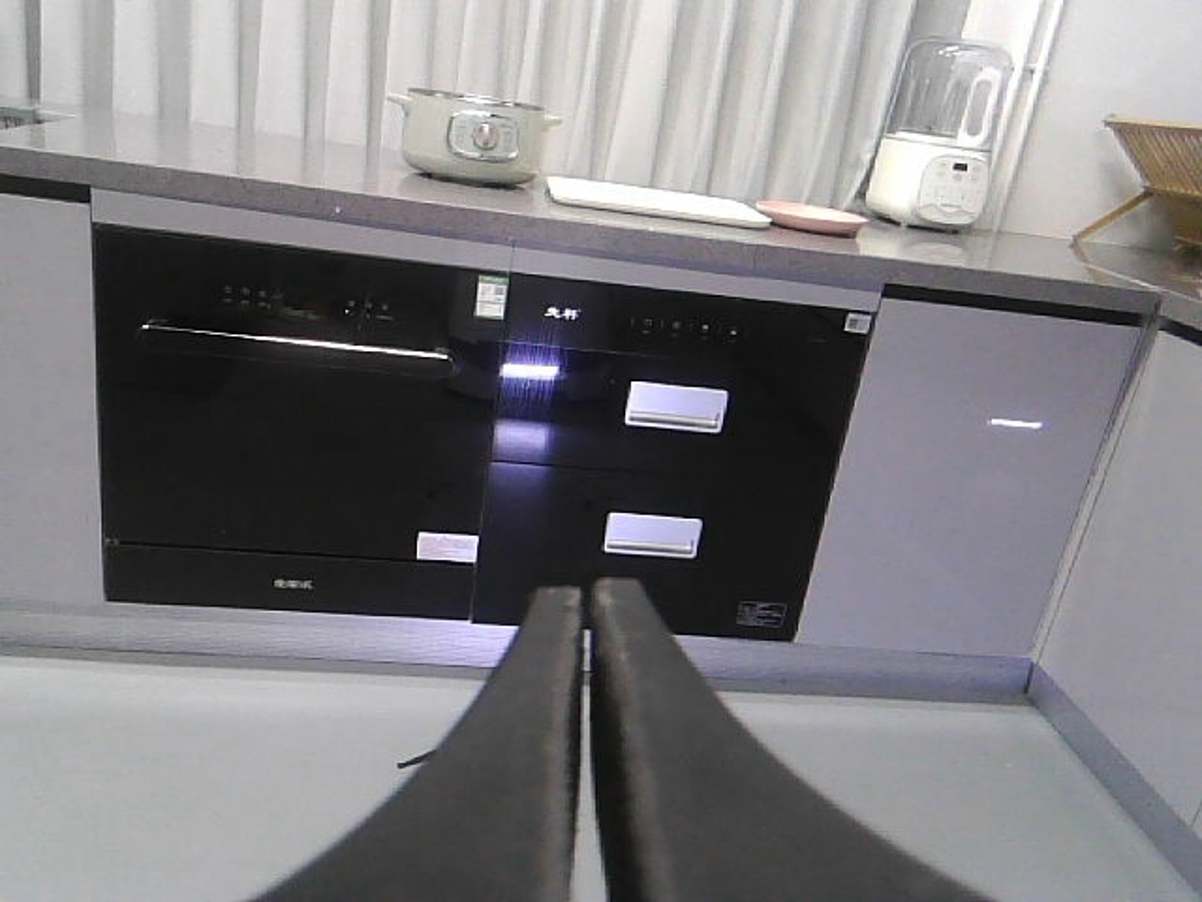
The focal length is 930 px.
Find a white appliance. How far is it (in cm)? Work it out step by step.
Location: (928, 179)
Edge pixels: (886, 122), (993, 143)
Span in pixels = √((993 - 886)² + (143 - 122)²) = 109 px
True span ≈ 21.9 cm
Depth = focal length · true span / span in pixels = 930 · 21.9 / 109 = 186.9 cm
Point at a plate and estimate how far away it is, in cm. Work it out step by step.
Location: (823, 220)
Edge pixels: (756, 209), (860, 226)
Span in pixels = √((860 - 756)² + (226 - 209)²) = 105 px
True span ≈ 18.0 cm
Depth = focal length · true span / span in pixels = 930 · 18.0 / 105 = 159.4 cm
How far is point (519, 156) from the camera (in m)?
1.570
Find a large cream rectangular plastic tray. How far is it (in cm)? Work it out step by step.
Location: (577, 192)
Edge pixels: (549, 188), (767, 216)
Span in pixels = √((767 - 549)² + (216 - 188)²) = 220 px
True span ≈ 38.2 cm
Depth = focal length · true span / span in pixels = 930 · 38.2 / 220 = 161.5 cm
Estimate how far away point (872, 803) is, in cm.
150.2
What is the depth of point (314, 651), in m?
1.614
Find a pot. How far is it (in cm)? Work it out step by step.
Location: (461, 136)
Edge pixels: (404, 128), (541, 148)
Span in pixels = √((541 - 404)² + (148 - 128)²) = 138 px
True span ≈ 23.3 cm
Depth = focal length · true span / span in pixels = 930 · 23.3 / 138 = 157.0 cm
